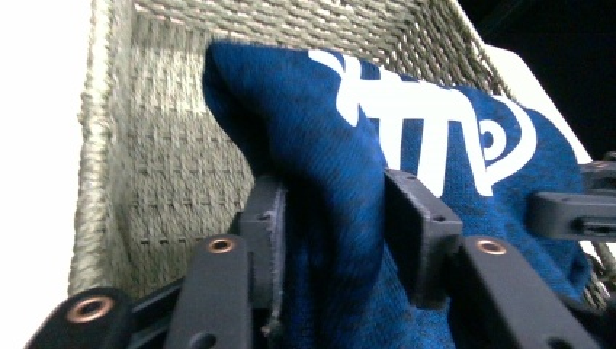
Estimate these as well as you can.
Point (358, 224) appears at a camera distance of 0.084 m.
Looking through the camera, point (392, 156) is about 0.133 m away.
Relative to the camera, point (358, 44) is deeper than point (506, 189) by 0.171 m.
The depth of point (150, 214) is 0.197 m.
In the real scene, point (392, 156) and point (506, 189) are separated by 0.075 m, point to point.
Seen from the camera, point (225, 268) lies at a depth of 0.063 m.
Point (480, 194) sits 0.137 m from the camera.
